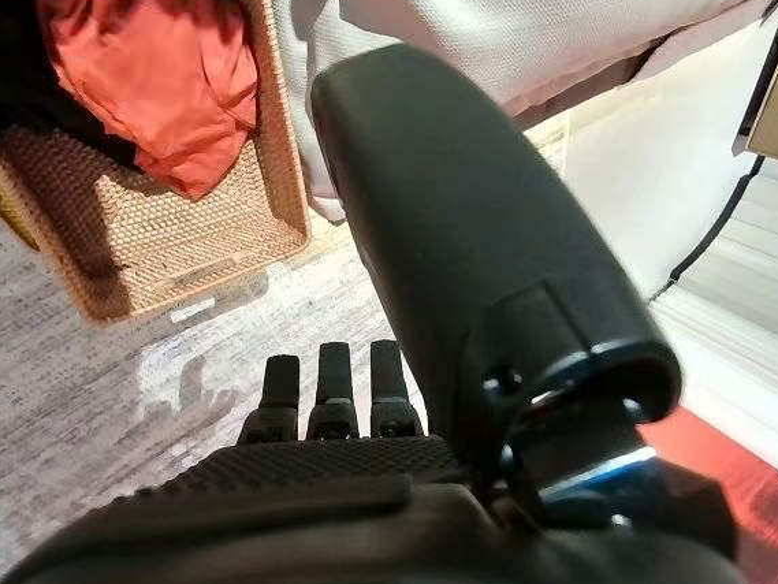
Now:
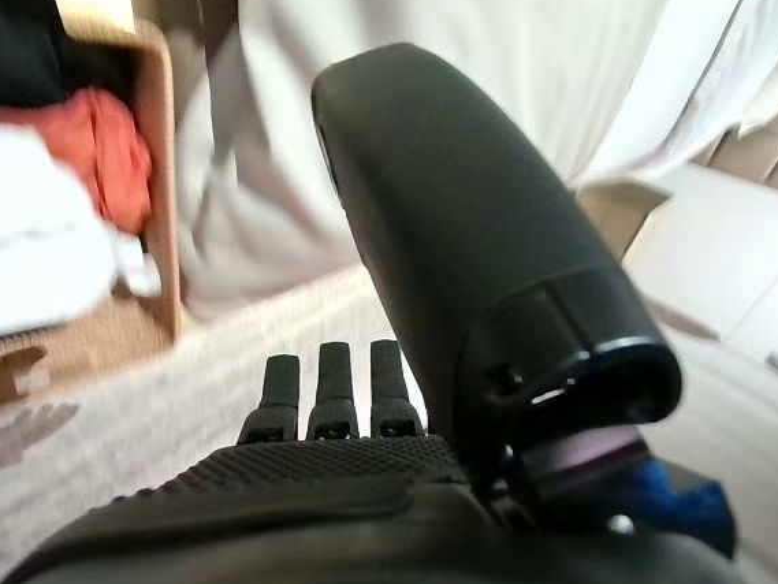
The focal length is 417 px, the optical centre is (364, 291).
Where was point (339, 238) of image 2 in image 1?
[478, 66]
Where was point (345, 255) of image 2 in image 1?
[487, 96]
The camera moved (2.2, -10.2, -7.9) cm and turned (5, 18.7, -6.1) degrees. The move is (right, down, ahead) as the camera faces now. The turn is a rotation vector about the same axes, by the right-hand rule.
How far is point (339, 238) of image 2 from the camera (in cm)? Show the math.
Match in image 1: (478, 66)
Lens distortion: small
Corrected for the turn = (478, 66) rotated by (-5, -18.7, 6.1) degrees = (357, 124)
Disparity in y = 124 − 238 = -114 px
Pixels from centre = 124 − 291 = -167 px
Depth = (focal length × move down − pixels from centre × move ahead) ÷ disparity = (417 × (-10.2) − (-167) × (-7.9)) ÷ (-114) = (-4253.4 − 1319.3) ÷ (-114) = -5572.7 ÷ (-114) = 48.9 cm
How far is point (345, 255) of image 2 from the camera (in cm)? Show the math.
Match in image 1: (487, 96)
Lens distortion: small
Corrected for the turn = (487, 96) rotated by (-5, -18.7, 6.1) degrees = (362, 153)
Disparity in y = 153 − 255 = -102 px
Pixels from centre = 153 − 291 = -138 px
Depth = (focal length × move down − pixels from centre × move ahead) ÷ disparity = (417 × (-10.2) − (-138) × (-7.9)) ÷ (-102) = (-4253.4 − 1090.2) ÷ (-102) = -5343.6 ÷ (-102) = 52.4 cm
